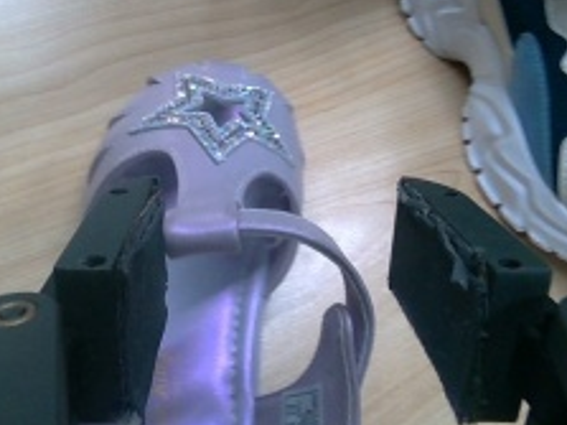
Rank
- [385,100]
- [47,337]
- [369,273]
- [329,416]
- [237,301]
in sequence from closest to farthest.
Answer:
[47,337], [329,416], [237,301], [369,273], [385,100]

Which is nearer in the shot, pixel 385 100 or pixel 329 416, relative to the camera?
pixel 329 416

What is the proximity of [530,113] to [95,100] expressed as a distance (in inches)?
6.95

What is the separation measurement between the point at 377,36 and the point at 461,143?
77mm

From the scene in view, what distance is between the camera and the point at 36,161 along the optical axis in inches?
7.70

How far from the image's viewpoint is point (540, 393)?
0.079 metres

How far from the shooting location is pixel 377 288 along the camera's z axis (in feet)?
0.666

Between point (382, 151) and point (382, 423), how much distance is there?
0.119 m

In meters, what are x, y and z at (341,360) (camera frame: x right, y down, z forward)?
(0.012, 0.030, 0.114)

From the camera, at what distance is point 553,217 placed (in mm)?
222

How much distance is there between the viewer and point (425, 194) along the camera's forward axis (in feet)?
0.346

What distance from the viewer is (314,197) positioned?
0.221m

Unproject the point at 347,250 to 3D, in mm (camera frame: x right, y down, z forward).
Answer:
(23, 14, 209)

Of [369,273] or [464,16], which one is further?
[464,16]

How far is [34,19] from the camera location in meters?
0.239

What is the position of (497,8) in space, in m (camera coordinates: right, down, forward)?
(0.095, -0.091, 0.256)

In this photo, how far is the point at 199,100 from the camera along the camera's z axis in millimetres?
168

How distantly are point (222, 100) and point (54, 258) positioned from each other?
7.5 centimetres

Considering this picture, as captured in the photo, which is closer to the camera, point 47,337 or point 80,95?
point 47,337

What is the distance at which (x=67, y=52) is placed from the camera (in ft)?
0.761

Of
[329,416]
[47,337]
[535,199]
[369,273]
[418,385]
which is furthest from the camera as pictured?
[535,199]

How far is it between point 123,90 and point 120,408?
0.565ft
